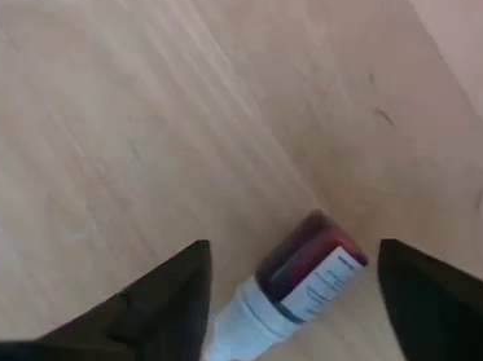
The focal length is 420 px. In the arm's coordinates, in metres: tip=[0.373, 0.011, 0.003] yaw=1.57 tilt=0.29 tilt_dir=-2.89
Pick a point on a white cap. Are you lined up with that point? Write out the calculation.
White cap: at (249, 325)
Going straight down, the gripper lands at: (294, 257)
Offset right in the image: about -0.011 m
Offset up in the image: about -0.015 m
Image right, in the arm's axes = (cos(yaw), sin(yaw)) = (cos(1.57), sin(1.57)) = (0.001, 1.000)
Image up, in the arm's axes = (-sin(yaw), cos(yaw)) = (-1.000, 0.001)
Move = offset right * image right + offset up * image up = -0.011 * (0.001, 1.000) + (-0.015) * (-1.000, 0.001) = (0.015, -0.011) m
New position = tip + move = (0.373, 0.011) + (0.015, -0.011) = (0.388, 0.000) m
Distance to move = sqrt(0.015^2 + (-0.011)^2) = 0.019 m
Lined up (within 0.02 m)? 0.019 < 0.02, so yes
